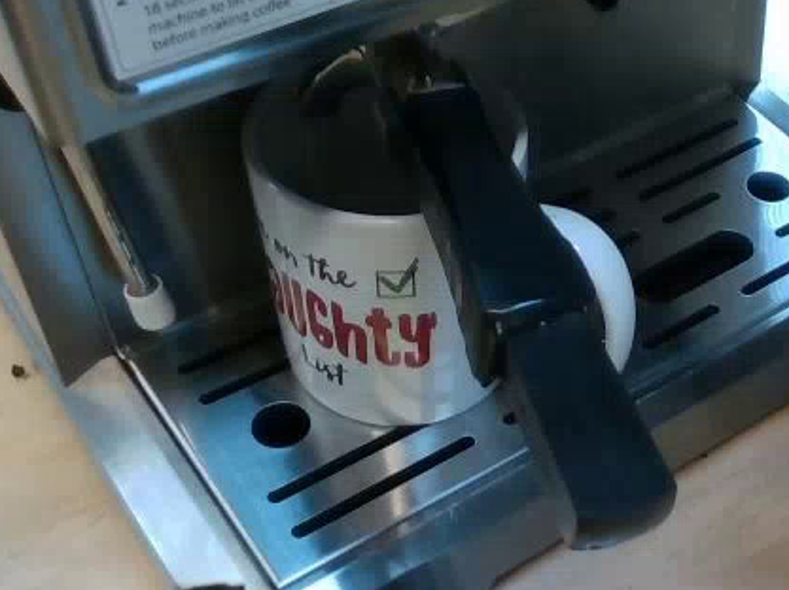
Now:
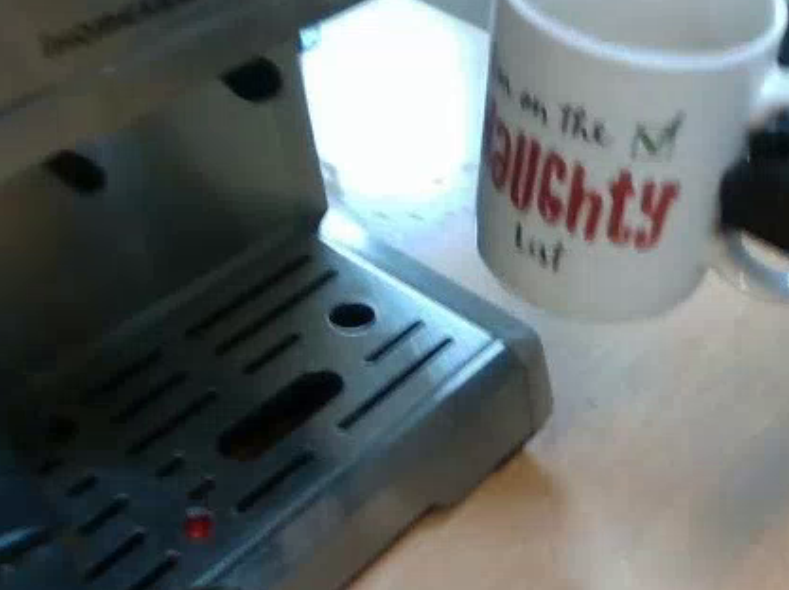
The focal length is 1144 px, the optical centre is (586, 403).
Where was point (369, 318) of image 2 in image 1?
[786, 191]
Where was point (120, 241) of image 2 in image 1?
[581, 72]
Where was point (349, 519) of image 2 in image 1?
[738, 380]
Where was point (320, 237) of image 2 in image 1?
[749, 105]
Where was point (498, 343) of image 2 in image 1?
out of view
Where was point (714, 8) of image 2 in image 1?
out of view
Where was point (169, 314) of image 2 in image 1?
[600, 154]
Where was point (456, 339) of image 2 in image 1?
out of view
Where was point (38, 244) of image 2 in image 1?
[518, 61]
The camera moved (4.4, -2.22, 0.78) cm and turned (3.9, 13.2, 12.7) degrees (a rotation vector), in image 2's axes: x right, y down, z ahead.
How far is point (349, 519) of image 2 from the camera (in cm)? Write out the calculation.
Match in image 1: (738, 380)
Lens distortion: small
With the camera's turn undone = (738, 380) rotated by (-3.9, -13.2, -12.7) degrees = (475, 454)
Shift in x = 475 - 349 = 126 px
Pixels from centre = 475 - 586 = -111 px
Depth = (focal length · move right - pixels from centre · move ahead) / shift = (1144 · 4.4 - (-111) · 0.78) / 126 = (5033.6 - (-86.58)) / 126 = 5120.18 / 126 = 40.6 cm
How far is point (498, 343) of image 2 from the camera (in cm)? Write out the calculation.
Match in image 1: out of view, so can't triangulate
Estimated depth ≈ 46.5 cm
